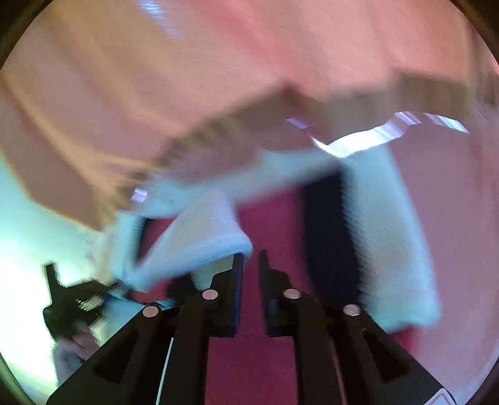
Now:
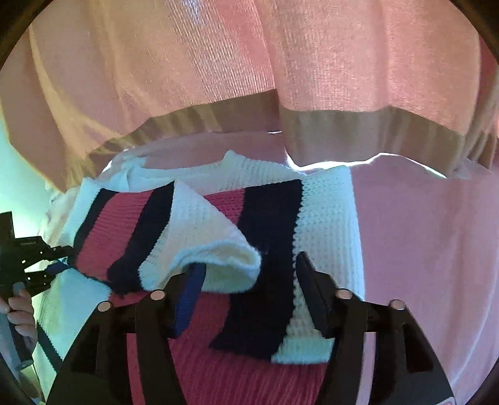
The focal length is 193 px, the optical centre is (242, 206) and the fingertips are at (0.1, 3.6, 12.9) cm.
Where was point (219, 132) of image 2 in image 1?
[246, 134]
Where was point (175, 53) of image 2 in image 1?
[180, 69]
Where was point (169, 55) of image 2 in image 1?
[175, 72]
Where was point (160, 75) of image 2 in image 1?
[170, 94]
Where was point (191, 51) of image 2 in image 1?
[196, 63]
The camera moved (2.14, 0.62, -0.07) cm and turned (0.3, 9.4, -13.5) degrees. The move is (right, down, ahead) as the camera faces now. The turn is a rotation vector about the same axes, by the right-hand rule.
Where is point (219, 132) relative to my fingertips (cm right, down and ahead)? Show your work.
Match in image 1: (246, 134)
Lens distortion: too large to triangulate
Depth ≈ 28.8 cm
Right of the camera ≈ -3.6 cm
Down from the camera ≈ -11.6 cm
From the fingertips = (right, down, depth) − fingertips = (-3.6, -11.6, 28.8) − (0.1, 3.6, 12.9) = (-3.7, -15.2, 15.9) cm
Between the fingers? no
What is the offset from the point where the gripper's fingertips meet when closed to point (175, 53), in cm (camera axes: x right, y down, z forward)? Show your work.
Match in image 1: (180, 69)
Lens distortion: too large to triangulate
Depth ≈ 18.2 cm
Right of the camera ≈ -8.8 cm
Down from the camera ≈ -20.0 cm
From the fingertips = (right, down, depth) − fingertips = (-8.8, -20.0, 18.2) − (0.1, 3.6, 12.9) = (-8.9, -23.6, 5.3) cm
Between the fingers? no
